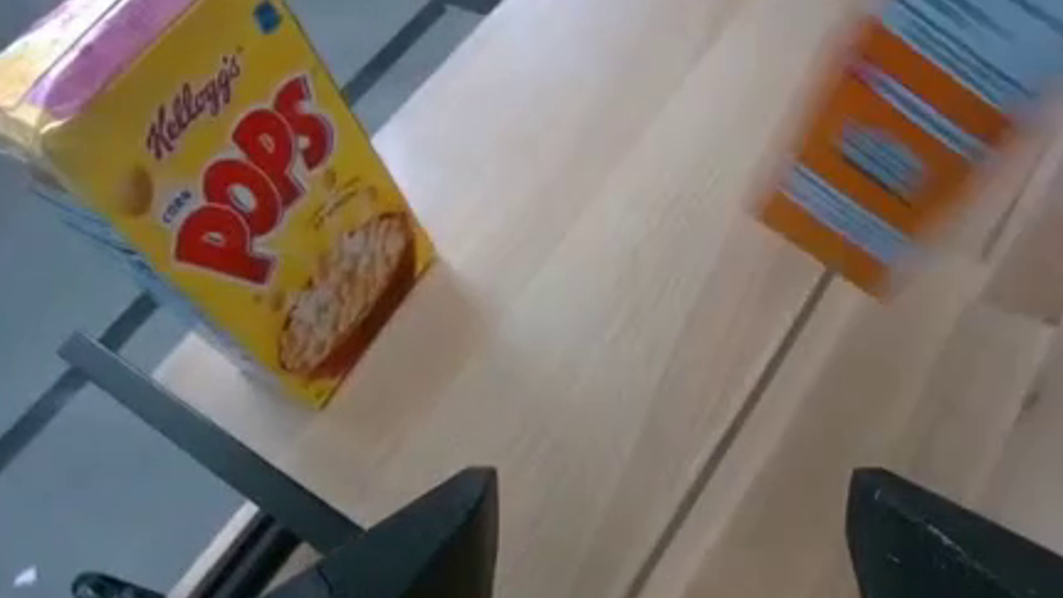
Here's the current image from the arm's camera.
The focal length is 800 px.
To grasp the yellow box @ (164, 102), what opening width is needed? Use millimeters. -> 74 mm
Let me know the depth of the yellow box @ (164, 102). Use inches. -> 7.5 in
